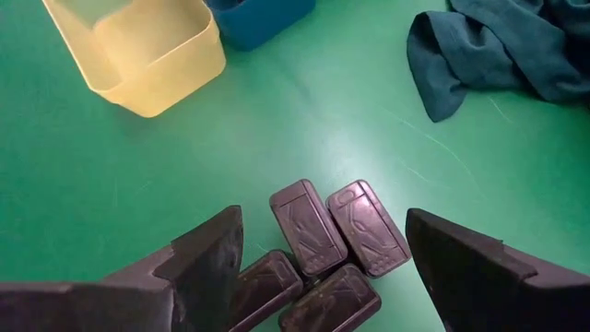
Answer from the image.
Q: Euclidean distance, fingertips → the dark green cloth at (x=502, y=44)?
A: roughly 27.0 centimeters
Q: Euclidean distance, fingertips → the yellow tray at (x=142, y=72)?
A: roughly 23.7 centimeters
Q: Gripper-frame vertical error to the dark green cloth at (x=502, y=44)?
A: up by 6.6 centimeters
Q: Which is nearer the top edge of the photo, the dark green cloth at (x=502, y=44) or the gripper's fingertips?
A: the dark green cloth at (x=502, y=44)
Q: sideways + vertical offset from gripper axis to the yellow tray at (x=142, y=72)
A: left by 14.8 centimeters / up by 4.3 centimeters
